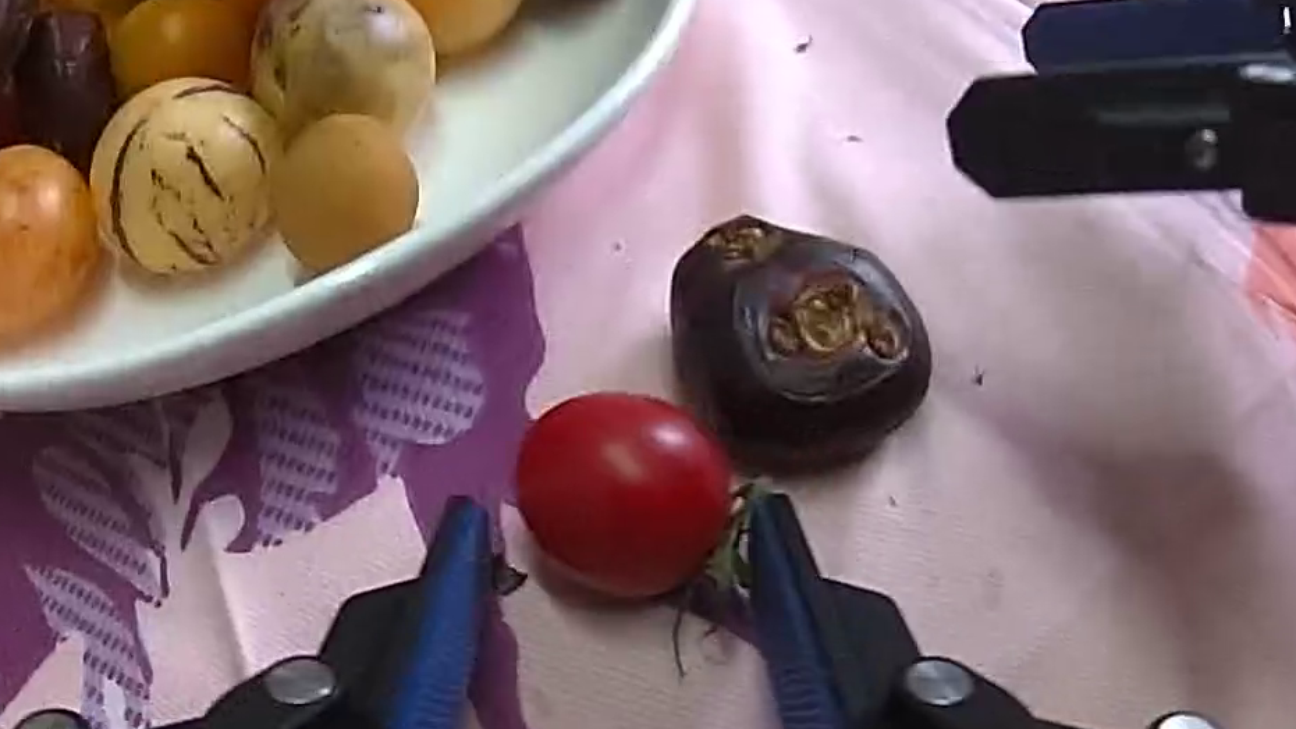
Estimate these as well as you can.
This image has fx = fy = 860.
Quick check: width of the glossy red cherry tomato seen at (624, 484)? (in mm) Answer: 31 millimeters
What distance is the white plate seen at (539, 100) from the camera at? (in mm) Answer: 191 millimeters
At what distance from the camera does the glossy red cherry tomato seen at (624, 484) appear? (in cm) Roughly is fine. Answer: 11 centimeters
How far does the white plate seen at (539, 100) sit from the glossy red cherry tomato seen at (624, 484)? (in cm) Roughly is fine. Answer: 11 centimeters
